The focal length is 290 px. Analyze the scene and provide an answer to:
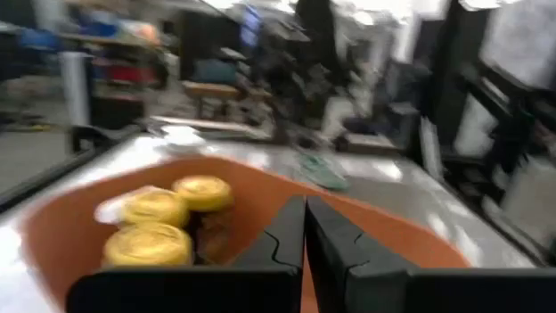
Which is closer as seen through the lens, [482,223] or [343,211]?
[343,211]

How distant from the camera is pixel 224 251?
318mm

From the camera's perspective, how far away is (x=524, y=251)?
0.420 m

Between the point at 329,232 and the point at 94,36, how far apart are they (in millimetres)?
4824

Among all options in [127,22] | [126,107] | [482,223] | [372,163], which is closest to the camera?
[482,223]

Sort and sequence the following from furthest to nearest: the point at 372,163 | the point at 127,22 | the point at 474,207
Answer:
the point at 127,22, the point at 372,163, the point at 474,207

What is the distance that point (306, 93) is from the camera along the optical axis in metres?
0.552

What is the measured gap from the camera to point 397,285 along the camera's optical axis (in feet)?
0.132

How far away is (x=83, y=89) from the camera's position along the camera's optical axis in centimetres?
221.3

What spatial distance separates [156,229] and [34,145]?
133.44 inches

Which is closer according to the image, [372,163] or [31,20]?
[372,163]

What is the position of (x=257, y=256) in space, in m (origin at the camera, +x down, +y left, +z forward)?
(0.021, 0.004, 0.061)

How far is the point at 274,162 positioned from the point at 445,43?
0.483m

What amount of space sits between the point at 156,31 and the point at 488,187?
443.8cm

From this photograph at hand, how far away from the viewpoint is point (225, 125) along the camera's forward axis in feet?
2.849

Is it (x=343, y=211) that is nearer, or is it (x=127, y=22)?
(x=343, y=211)

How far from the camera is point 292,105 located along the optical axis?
0.536 m

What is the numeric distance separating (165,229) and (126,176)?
0.279 feet

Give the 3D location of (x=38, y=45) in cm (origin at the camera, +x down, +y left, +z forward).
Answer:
(-143.0, 309.4, 373.2)

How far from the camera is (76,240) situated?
227mm

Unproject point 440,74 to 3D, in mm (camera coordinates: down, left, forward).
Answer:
(-198, -392, 690)

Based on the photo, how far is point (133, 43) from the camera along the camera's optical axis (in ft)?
13.111
